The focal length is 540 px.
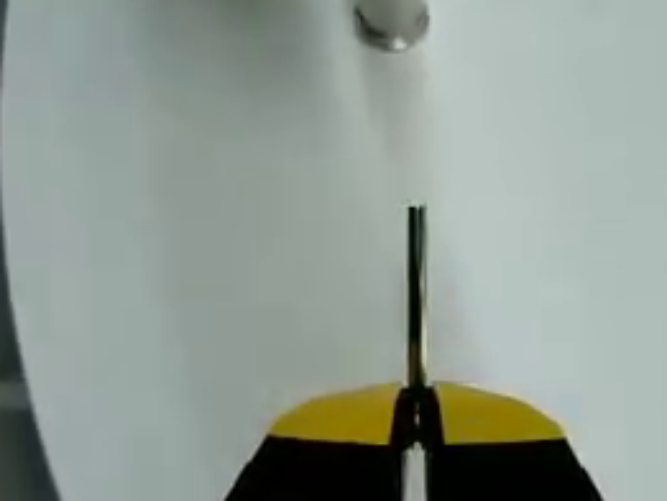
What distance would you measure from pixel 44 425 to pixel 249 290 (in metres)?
0.097

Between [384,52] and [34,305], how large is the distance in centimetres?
15.5

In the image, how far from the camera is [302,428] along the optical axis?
0.303 ft

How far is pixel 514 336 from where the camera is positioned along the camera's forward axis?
6.15 inches

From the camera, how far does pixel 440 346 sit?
0.159 m

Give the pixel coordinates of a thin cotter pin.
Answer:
[417,295]

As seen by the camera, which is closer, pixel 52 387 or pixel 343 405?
pixel 343 405

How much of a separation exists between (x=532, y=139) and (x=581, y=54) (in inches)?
1.47

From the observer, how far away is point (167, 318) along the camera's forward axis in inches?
6.71

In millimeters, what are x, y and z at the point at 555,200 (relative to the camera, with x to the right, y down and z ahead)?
(69, -14, 159)

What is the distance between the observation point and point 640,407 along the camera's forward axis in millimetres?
148

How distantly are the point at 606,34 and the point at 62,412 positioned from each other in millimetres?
236

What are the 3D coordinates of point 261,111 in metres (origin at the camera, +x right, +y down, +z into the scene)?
(-0.024, -0.045, 0.175)

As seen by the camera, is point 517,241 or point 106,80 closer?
point 517,241

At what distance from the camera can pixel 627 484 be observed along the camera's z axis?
0.145 meters

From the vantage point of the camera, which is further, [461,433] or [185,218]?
[185,218]

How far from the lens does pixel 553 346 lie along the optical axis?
15.4 centimetres

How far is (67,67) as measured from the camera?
18.8cm
